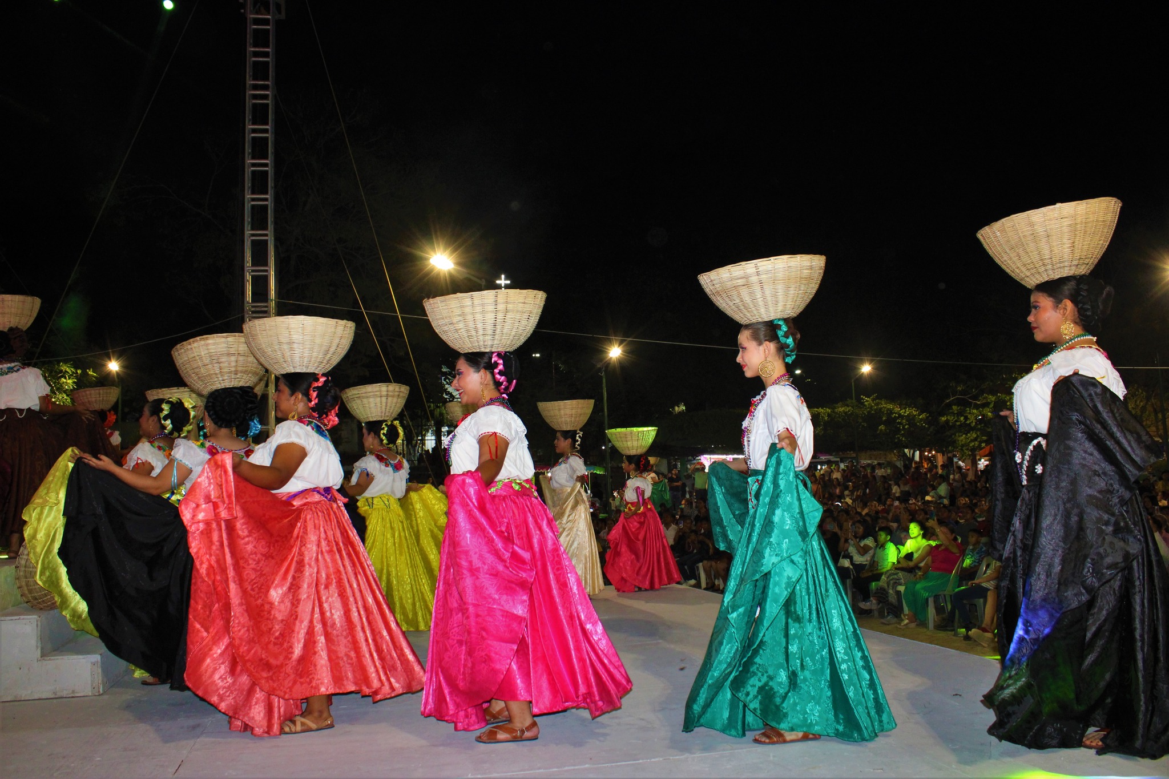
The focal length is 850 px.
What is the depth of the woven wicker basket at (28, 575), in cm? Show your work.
Edge pixels: (21, 545), (55, 609)
Actual size ≈ 43.7 cm
Apparent size = √((55 − 21)² + (609 − 545)²) = 72 px
Depth = focal length × actual size ÷ apparent size = 850 × 43.7 ÷ 72 = 515.9 cm
